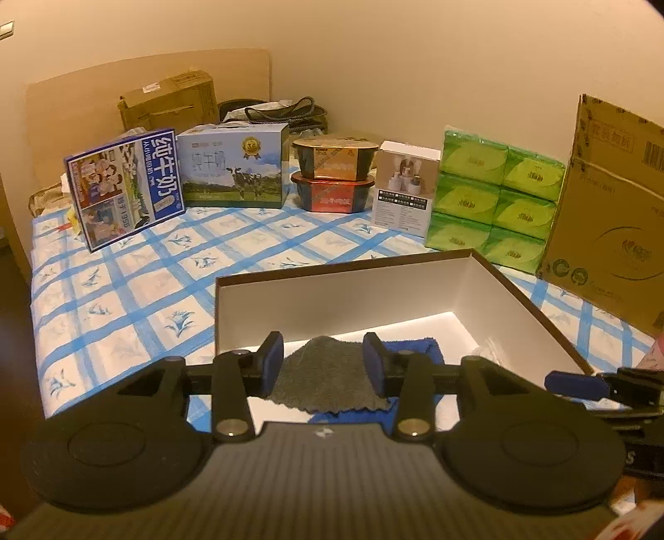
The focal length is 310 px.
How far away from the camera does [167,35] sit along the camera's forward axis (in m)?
1.054

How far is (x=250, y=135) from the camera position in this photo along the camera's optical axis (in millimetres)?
676

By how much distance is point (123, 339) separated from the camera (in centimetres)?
37.3

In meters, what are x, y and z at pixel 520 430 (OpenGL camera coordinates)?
(0.042, -0.036, -0.049)

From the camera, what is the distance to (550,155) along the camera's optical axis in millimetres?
830

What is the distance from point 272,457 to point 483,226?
0.629m

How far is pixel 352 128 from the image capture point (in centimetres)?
138.4

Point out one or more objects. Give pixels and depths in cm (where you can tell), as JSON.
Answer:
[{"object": "tall cardboard box", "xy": [614, 216]}, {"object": "grey cloth", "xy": [328, 374], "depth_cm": 31.8}, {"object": "blue cloth", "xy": [415, 345]}, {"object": "small white box", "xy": [405, 187], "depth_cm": 63.4}]

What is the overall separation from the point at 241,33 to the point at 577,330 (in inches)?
74.89

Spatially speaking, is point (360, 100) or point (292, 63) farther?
point (292, 63)

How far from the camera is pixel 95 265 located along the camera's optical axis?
52.0 cm

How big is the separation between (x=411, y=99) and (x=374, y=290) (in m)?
1.069

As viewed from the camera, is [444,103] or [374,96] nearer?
[444,103]

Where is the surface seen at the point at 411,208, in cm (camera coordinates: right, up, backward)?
(18.9, 11.9, -65.2)

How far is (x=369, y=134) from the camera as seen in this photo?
133.3cm

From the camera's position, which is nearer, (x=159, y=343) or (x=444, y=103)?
(x=159, y=343)

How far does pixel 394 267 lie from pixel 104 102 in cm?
139.3

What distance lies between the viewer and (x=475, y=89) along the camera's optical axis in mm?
922
